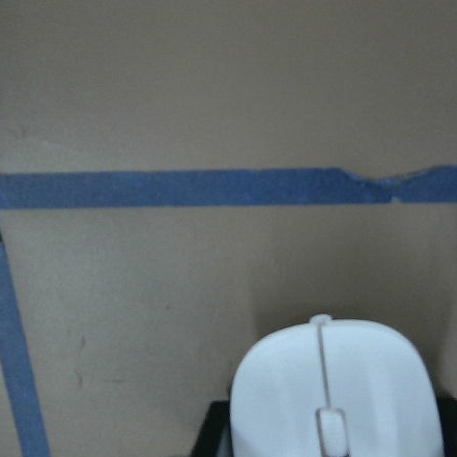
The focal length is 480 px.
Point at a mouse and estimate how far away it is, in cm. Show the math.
Pixel: (334, 415)
Edge pixels: (230, 406), (435, 406)
Size in the image = 435 - 230 = 205 px
Real size ≈ 5.6 cm
Depth = focal length · real size / size in the image = 480 · 5.6 / 205 = 13.1 cm
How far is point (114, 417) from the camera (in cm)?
15.8
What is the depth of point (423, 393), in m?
0.130
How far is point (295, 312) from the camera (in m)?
0.142
